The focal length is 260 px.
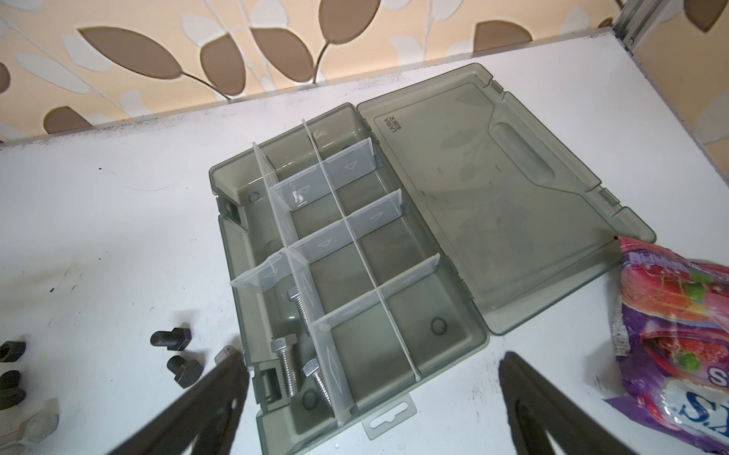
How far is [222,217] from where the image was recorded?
28.8 centimetres

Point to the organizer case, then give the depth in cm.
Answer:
[434, 346], 24.9 cm

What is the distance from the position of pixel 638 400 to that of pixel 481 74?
380 mm

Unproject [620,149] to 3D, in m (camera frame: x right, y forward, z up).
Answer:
(0.300, 0.310, 0.082)

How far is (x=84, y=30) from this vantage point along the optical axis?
36.0 centimetres

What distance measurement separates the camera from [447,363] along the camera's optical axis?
205mm

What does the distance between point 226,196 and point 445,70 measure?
0.362m

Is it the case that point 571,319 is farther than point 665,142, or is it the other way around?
point 665,142

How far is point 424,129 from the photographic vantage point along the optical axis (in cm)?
35.0

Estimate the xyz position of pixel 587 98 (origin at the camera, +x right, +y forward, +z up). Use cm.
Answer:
(28.9, 34.6, 15.6)

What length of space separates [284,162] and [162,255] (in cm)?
19.5

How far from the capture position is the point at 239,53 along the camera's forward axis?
0.403 m

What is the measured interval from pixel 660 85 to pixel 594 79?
0.139 metres

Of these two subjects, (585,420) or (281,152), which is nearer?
(585,420)

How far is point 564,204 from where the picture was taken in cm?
28.9

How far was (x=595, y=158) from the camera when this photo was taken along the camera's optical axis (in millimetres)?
309

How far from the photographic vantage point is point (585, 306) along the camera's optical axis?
24.8cm

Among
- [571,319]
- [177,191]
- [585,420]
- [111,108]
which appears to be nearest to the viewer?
[585,420]
